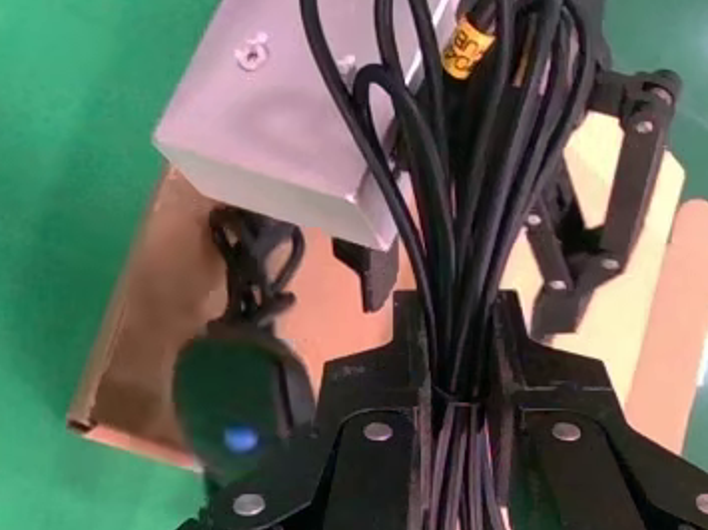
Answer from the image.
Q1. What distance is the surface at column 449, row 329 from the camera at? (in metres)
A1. 0.145

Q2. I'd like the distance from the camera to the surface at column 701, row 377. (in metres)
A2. 0.623

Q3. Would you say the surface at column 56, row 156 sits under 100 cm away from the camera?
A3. Yes

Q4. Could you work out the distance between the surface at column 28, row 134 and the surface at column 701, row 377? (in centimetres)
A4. 47.8

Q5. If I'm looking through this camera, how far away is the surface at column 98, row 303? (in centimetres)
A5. 42.4

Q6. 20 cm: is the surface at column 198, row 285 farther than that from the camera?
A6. Yes

